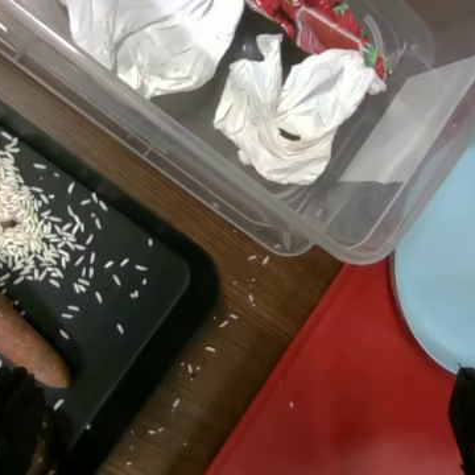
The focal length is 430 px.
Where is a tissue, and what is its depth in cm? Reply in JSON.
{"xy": [305, 106], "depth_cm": 26.0}
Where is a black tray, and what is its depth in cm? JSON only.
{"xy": [118, 362], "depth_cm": 25.8}
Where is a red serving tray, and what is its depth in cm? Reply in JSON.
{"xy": [346, 416], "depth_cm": 30.2}
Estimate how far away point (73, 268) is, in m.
0.25
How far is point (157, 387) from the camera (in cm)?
26.7
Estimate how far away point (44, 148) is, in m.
0.24
